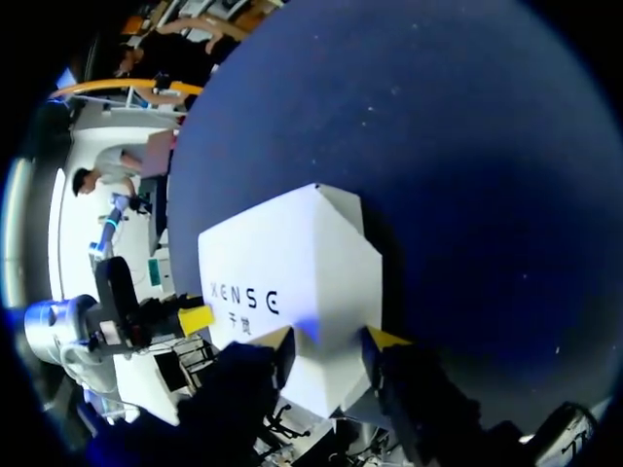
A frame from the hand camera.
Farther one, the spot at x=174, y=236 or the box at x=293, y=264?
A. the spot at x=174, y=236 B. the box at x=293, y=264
A
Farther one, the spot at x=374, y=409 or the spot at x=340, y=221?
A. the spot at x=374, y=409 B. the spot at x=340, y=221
A
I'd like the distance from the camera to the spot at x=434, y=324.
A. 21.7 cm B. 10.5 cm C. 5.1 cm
B
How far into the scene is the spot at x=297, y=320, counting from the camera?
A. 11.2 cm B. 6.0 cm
A
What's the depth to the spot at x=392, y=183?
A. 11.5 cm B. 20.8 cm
A
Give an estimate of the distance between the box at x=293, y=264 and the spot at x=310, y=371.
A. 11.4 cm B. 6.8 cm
B
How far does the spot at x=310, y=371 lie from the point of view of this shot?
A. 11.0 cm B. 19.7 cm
A
